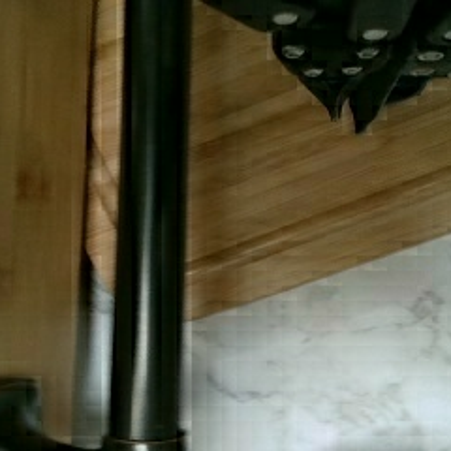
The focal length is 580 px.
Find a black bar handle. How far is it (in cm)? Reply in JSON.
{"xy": [151, 233], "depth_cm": 17.3}
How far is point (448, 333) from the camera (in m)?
0.237
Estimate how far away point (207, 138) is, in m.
0.248
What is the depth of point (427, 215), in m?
0.231
